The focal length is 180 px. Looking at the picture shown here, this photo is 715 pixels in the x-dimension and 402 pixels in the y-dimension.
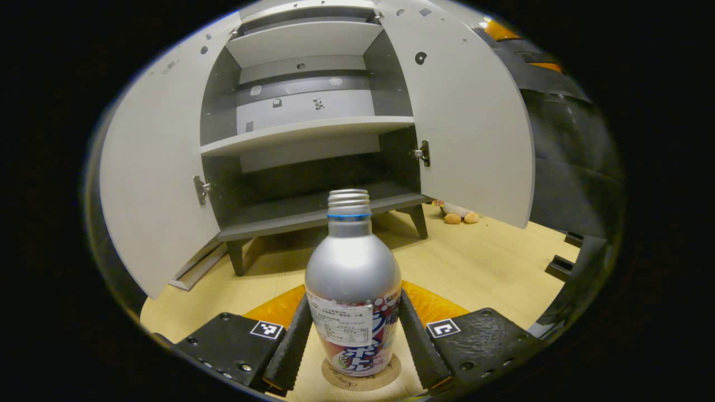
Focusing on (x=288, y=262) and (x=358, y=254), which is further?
(x=288, y=262)

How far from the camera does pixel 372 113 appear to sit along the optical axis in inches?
22.07

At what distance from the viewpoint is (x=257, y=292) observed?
0.267 m

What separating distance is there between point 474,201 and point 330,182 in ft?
1.384

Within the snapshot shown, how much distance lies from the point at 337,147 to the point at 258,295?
19.43 inches

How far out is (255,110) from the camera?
450 mm

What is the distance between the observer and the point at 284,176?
512mm

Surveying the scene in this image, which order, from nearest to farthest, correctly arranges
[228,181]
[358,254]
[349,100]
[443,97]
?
[358,254], [443,97], [228,181], [349,100]

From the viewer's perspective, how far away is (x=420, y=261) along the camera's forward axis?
1.022 ft

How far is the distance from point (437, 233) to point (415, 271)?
0.488 feet

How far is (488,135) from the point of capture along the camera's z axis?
0.565 ft

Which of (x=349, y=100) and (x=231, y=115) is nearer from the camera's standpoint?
(x=231, y=115)

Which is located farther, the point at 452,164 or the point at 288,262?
the point at 288,262

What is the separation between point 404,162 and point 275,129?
29.8 centimetres

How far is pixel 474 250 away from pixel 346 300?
0.334 meters

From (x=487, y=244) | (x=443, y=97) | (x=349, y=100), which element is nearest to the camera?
(x=443, y=97)

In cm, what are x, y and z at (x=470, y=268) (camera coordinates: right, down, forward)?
(20.4, 13.3, 25.6)

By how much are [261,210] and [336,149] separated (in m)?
0.303

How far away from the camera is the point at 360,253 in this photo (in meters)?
0.092

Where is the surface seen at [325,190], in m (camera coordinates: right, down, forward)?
(-0.091, -0.045, 0.518)

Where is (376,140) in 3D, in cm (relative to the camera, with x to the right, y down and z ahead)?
(6.5, -23.4, 54.6)

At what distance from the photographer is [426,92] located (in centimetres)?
26.1

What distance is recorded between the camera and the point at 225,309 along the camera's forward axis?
0.209m
